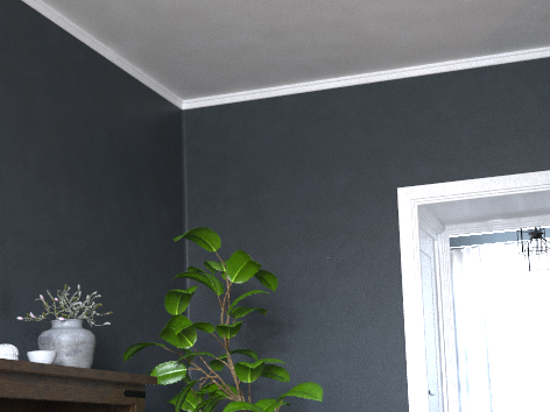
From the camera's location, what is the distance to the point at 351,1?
17.2 feet

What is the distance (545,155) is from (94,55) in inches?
99.2

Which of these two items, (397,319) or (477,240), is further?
(477,240)

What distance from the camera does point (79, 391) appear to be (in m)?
4.28

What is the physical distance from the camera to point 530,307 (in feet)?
32.8

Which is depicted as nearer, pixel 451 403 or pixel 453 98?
pixel 453 98

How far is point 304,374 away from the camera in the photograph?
235 inches

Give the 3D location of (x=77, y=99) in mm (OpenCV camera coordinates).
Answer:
(-997, -536, 5426)

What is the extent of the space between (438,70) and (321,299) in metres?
1.51

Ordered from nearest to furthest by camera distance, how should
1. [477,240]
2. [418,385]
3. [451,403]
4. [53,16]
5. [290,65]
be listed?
[53,16]
[418,385]
[290,65]
[451,403]
[477,240]

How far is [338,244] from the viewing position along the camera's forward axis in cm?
607

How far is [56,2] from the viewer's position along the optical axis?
17.1ft

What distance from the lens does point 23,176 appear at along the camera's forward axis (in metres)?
4.88

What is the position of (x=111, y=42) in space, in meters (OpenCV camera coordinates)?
(-0.87, -0.87, 5.70)

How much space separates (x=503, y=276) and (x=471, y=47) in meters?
4.76

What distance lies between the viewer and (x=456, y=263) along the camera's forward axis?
34.2 ft

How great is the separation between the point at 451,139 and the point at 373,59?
639mm

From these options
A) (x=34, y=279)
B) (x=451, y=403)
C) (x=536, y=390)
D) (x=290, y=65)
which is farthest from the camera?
(x=536, y=390)

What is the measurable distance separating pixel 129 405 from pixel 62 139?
139 centimetres

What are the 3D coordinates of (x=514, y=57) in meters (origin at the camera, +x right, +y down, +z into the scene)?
(1.37, -0.85, 5.92)

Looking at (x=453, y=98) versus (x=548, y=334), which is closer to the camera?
(x=453, y=98)

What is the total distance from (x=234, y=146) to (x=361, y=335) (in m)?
1.44

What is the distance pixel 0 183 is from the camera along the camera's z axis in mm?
4702
